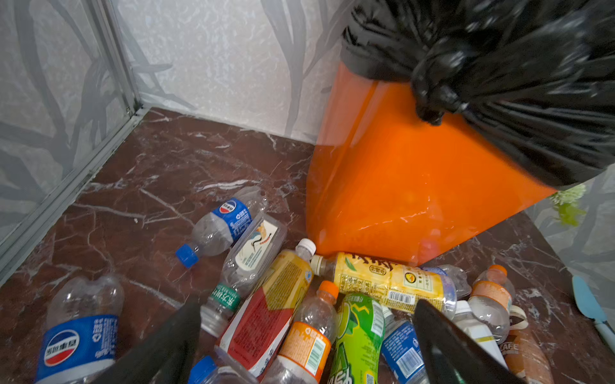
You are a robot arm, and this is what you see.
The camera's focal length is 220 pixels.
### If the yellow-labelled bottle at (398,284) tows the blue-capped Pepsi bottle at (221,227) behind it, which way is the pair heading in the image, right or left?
right

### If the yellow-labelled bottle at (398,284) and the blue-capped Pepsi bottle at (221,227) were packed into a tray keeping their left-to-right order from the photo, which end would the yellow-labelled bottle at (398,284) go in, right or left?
right

